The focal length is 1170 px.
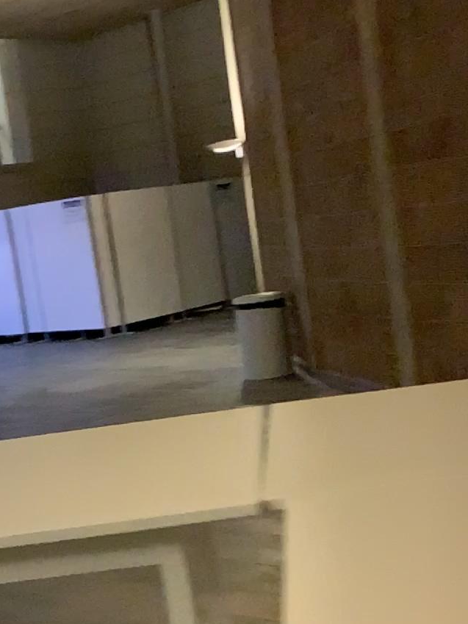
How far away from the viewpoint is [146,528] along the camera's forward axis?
1.25m

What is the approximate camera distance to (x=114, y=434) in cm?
163

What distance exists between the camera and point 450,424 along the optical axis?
4.63ft

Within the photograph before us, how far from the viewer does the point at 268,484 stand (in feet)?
4.16

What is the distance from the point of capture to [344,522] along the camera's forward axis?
41.7 inches

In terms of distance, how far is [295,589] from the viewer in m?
0.89

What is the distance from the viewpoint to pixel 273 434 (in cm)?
147
